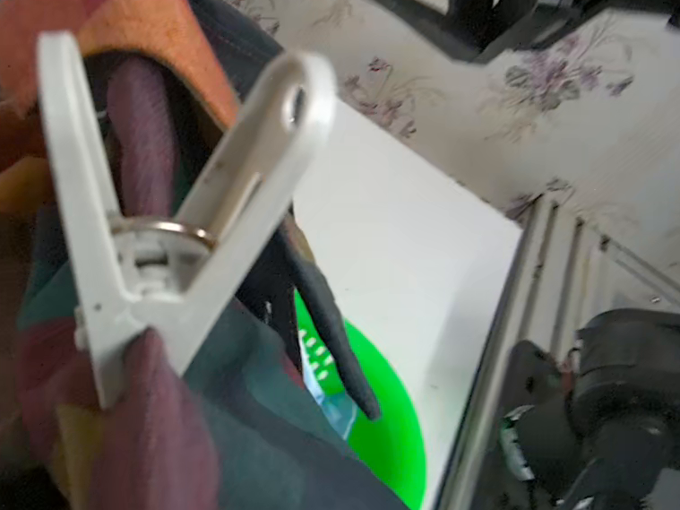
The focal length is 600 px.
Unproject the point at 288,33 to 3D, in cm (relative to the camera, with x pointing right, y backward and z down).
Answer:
(-6.8, -76.5, -26.4)

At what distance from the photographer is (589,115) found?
28.44 inches

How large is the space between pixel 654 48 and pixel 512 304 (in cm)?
26.1

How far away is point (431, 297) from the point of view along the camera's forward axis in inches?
23.60

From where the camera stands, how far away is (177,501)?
70mm

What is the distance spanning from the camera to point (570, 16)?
11.60 inches

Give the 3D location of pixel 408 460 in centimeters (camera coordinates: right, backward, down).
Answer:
(3.0, -36.7, 10.2)

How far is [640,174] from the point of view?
743mm

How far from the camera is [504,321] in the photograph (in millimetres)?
630

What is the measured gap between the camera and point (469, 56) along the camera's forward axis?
1.085ft

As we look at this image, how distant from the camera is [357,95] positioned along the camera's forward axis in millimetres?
785

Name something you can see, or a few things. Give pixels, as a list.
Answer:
- white clothespin (165, 232)
